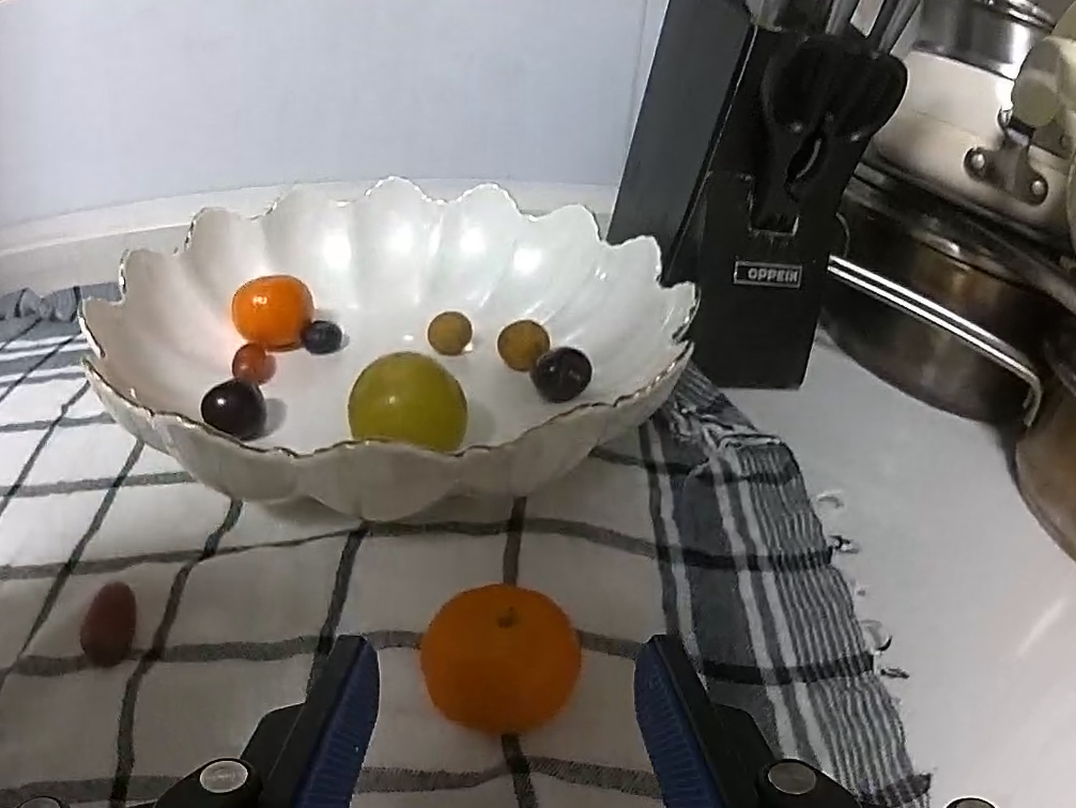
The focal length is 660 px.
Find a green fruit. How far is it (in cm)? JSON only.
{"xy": [404, 395], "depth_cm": 24.5}
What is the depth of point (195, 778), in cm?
7.3
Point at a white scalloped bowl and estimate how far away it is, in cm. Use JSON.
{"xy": [387, 259], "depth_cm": 39.2}
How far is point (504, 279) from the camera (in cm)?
38.2
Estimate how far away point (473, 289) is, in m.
0.387
